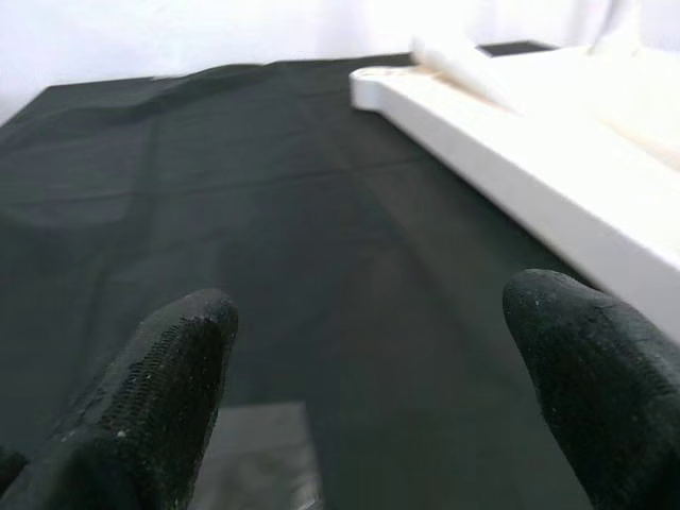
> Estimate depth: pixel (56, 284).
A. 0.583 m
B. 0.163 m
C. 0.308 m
C
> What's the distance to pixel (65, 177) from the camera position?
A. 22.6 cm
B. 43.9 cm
B
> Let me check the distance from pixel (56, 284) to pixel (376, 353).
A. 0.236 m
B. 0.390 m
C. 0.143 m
A
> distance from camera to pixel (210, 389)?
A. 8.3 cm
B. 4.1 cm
A
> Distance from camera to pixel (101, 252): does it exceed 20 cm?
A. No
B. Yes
B
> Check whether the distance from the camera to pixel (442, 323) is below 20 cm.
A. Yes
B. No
B
